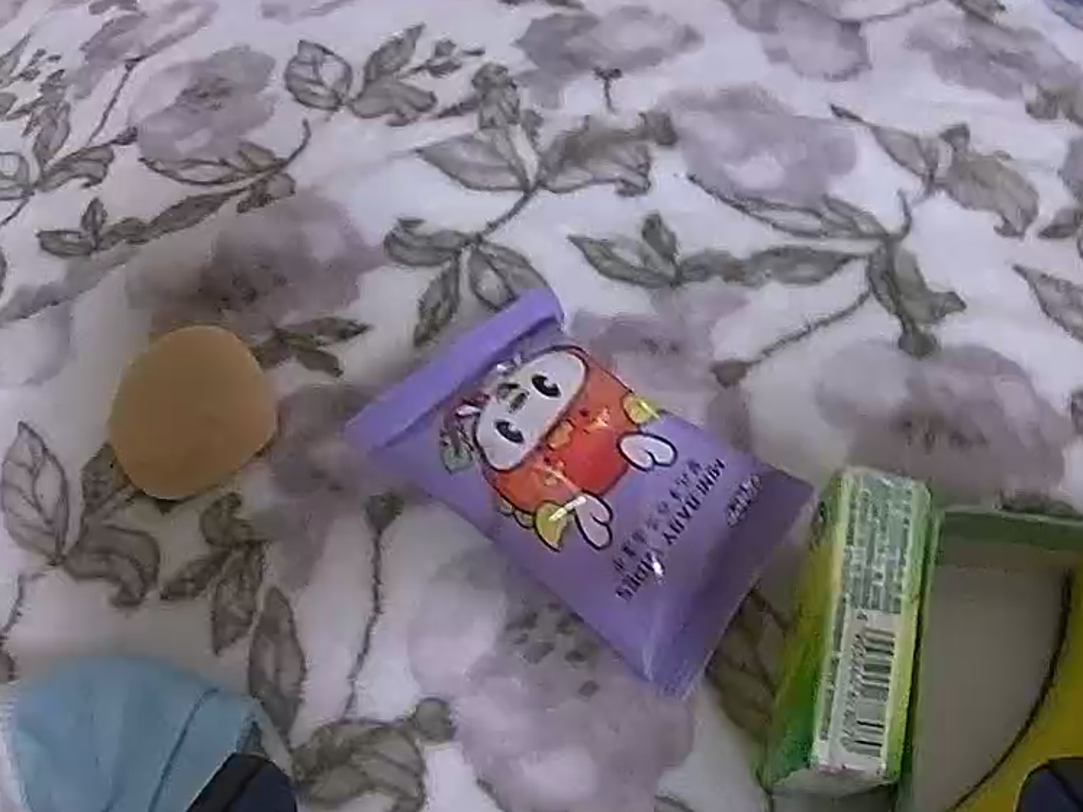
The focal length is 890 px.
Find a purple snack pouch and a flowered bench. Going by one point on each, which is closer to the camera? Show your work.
Purple snack pouch: pixel (573, 492), depth ≈ 20.7 cm
Flowered bench: pixel (508, 129), depth ≈ 26.4 cm
Comparison: 20.7 < 26.4
Answer: purple snack pouch
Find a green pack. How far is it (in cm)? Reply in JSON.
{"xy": [850, 637], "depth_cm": 17.1}
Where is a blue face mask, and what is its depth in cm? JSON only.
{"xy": [102, 782], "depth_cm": 17.4}
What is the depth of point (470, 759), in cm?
20.4
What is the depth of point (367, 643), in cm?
21.4
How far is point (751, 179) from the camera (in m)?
0.272
